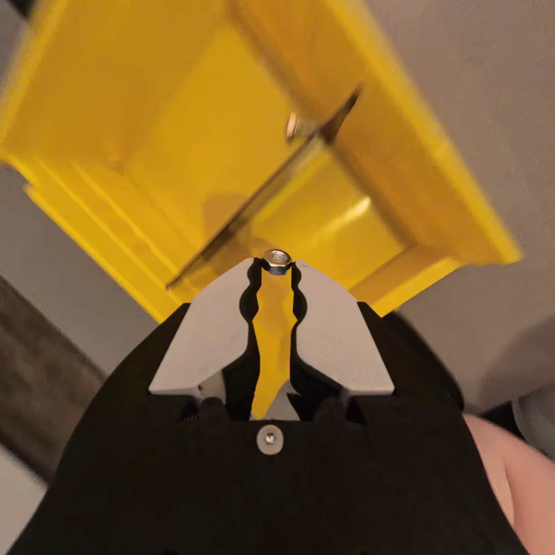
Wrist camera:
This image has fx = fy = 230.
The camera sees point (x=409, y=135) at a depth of 131mm.
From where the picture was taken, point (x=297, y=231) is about 247mm away.
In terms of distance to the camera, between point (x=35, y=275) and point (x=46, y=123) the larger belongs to point (x=35, y=275).
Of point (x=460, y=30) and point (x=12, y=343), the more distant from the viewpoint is point (x=12, y=343).
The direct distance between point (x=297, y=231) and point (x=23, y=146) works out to 224mm.
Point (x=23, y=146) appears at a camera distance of 169mm.
